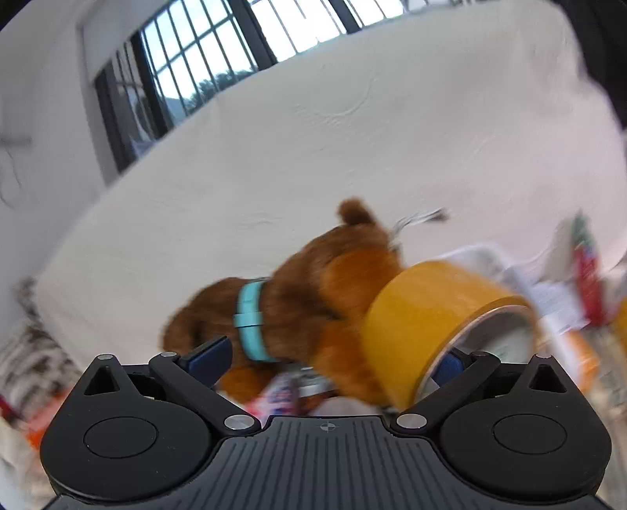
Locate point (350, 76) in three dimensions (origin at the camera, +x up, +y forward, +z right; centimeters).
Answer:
(28.2, 36.0, 3.4)

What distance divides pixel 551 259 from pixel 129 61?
7.204 feet

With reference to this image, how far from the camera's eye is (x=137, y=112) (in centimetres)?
124.0

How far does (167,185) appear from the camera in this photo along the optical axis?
0.49m

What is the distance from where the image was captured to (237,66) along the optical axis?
1.10 meters

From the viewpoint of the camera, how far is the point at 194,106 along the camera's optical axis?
1212 millimetres

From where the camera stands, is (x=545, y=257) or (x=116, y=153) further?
(x=116, y=153)

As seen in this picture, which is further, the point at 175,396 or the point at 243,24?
the point at 243,24

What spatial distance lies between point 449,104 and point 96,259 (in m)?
0.86

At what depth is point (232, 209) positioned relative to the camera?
45.8cm

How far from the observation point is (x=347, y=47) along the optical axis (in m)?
0.35

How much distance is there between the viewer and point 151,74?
1204 mm

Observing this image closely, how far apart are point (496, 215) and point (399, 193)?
0.15m

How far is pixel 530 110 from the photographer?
30.0 centimetres

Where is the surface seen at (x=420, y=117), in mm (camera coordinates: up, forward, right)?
(209, 351, 130)

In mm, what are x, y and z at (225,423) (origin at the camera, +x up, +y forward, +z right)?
(-38, 61, -25)

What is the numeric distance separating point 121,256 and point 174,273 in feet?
0.62

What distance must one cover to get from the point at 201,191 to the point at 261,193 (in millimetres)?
125

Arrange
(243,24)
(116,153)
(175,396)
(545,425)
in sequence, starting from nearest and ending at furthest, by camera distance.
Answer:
(545,425) < (175,396) < (243,24) < (116,153)

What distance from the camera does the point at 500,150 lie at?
13.06 inches

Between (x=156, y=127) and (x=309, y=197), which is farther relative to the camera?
(x=156, y=127)

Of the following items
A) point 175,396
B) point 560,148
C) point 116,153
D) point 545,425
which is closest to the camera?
point 545,425
